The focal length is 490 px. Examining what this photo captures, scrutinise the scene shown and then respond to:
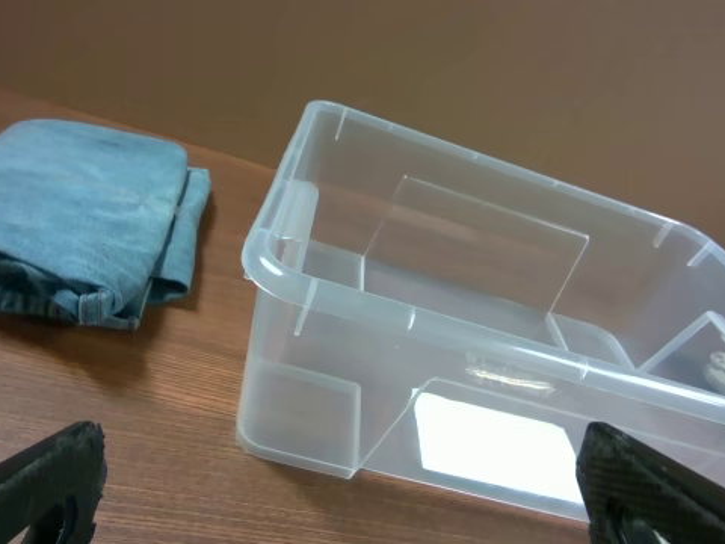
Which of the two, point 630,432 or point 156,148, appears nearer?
point 630,432

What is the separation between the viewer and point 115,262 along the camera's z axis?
0.954 feet

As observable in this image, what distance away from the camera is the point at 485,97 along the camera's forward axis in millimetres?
556

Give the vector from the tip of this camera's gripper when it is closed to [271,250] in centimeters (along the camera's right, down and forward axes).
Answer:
(-3.4, -4.3, 10.7)

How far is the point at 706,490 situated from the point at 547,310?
0.468 meters

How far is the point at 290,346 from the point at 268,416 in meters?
0.056

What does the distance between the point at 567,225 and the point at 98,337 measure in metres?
0.396

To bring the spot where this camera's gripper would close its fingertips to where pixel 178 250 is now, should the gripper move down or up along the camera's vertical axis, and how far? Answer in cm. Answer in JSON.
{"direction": "up", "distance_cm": 5.0}

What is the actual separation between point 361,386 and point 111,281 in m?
0.151

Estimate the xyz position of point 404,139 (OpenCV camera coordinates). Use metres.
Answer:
(0.035, -0.112, 0.418)

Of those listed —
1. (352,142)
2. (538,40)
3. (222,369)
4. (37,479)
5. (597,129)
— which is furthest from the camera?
(597,129)

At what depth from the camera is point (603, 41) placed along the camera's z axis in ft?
1.714

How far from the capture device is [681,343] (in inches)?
16.76

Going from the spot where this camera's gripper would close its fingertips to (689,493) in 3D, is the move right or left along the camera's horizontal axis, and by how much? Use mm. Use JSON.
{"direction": "right", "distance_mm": 49}

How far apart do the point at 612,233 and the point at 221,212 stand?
0.370 metres

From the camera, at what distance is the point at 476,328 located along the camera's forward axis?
202 millimetres

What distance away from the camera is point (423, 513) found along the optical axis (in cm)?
28.0

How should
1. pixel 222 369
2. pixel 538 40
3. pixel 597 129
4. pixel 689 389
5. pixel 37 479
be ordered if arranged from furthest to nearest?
pixel 597 129 → pixel 538 40 → pixel 222 369 → pixel 689 389 → pixel 37 479

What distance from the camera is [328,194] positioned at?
447mm

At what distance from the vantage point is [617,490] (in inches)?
3.30

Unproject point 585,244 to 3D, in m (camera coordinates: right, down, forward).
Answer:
(0.209, -0.026, 0.466)

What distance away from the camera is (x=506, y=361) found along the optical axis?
201 millimetres

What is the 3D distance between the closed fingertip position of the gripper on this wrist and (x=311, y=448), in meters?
0.183

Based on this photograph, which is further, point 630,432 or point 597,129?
point 597,129

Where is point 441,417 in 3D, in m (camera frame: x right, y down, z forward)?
(0.040, 0.075, 0.252)

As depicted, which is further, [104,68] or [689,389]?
[104,68]

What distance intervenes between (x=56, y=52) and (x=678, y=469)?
644 millimetres
